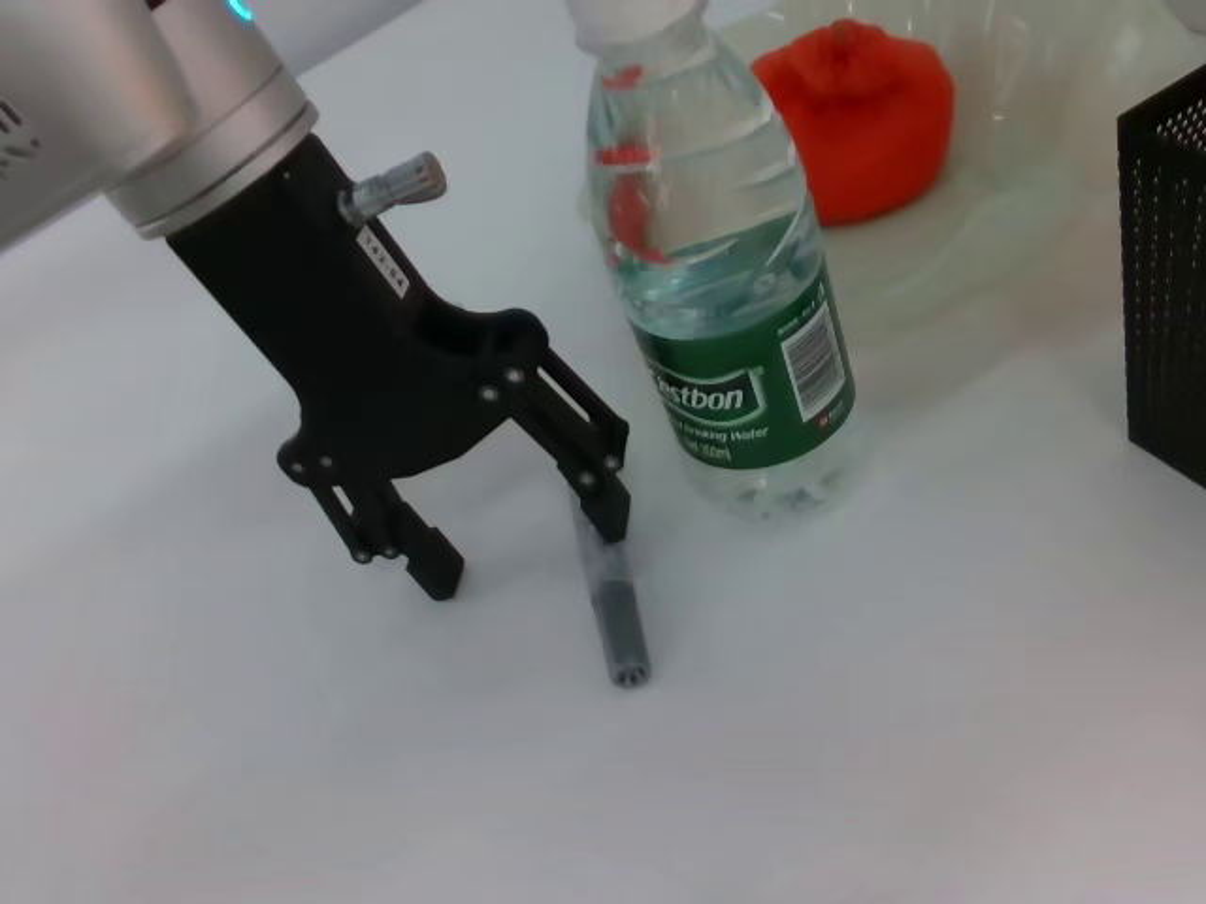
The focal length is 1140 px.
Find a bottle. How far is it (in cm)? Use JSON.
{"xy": [726, 283], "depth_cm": 28.8}
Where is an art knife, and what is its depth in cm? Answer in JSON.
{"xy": [613, 599], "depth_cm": 34.1}
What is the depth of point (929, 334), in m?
0.384
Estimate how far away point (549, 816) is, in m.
0.305
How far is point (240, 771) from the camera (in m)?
0.352
